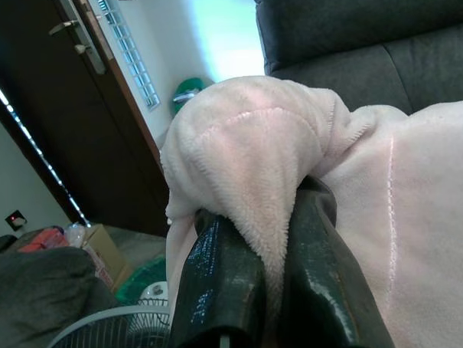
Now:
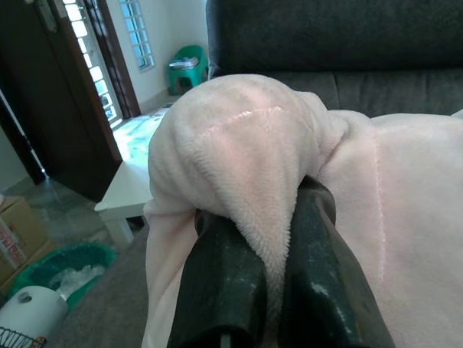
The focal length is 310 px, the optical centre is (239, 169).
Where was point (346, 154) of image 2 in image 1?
moved
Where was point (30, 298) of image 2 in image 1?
[161, 291]
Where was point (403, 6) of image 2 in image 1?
out of view
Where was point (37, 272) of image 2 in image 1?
[131, 289]
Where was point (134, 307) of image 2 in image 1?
hidden
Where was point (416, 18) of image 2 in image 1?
out of view
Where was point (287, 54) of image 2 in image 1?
[341, 35]
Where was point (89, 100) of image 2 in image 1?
[139, 128]
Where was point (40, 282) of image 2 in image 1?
[135, 299]
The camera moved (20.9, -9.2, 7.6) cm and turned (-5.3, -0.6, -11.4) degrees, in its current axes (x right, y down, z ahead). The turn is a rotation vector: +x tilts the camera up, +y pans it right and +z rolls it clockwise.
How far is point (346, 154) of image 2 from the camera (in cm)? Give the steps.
Same point in image 1: it moved, so can't triangulate
Depth by eye ≈ 11.1 cm
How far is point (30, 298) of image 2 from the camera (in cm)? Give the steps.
Same point in image 1: (161, 291)
Lens distortion: small
With the camera's turn undone = (161, 291) rotated by (5.3, 0.6, 11.4) degrees = (148, 242)
Shift in x = 148 − 30 = 118 px
Pixels from centre = 148 − 239 = -91 px
Depth = (focal length × move right − pixels from centre × move ahead) / shift = (310 × 20.9 − (-91) × 7.6) / 118 = (6479 − (-691.6)) / 118 = 7170.6 / 118 = 60.8 cm
